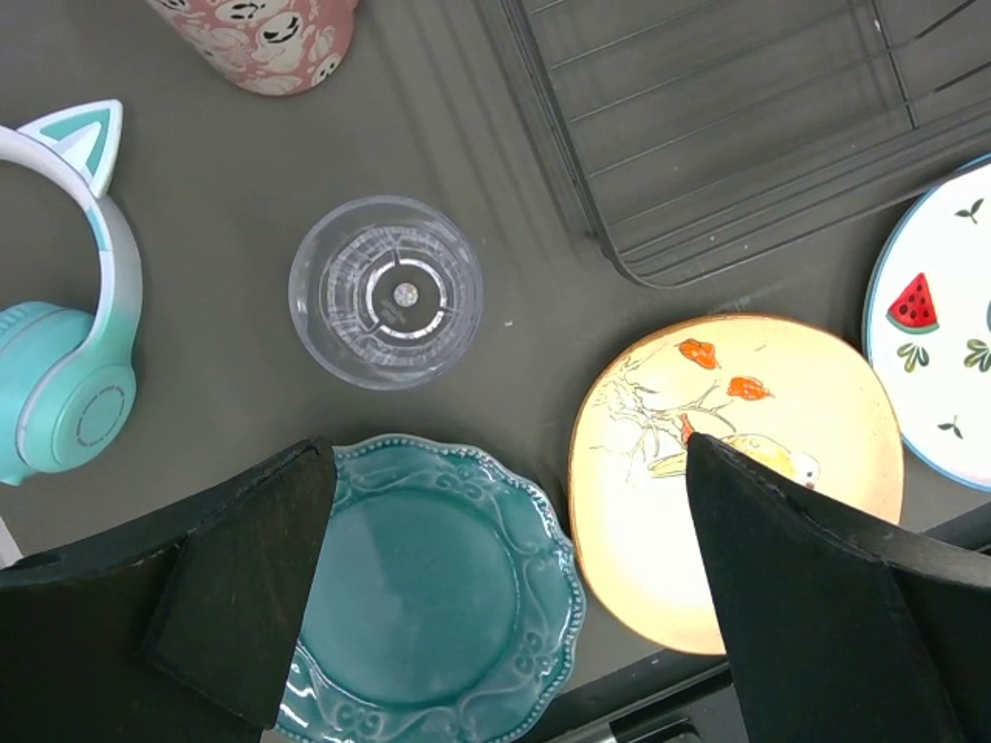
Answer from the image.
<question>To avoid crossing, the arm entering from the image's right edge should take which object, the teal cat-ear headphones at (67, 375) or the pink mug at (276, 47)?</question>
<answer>The pink mug.</answer>
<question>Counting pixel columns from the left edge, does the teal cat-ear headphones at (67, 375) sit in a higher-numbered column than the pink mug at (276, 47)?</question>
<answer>No.</answer>
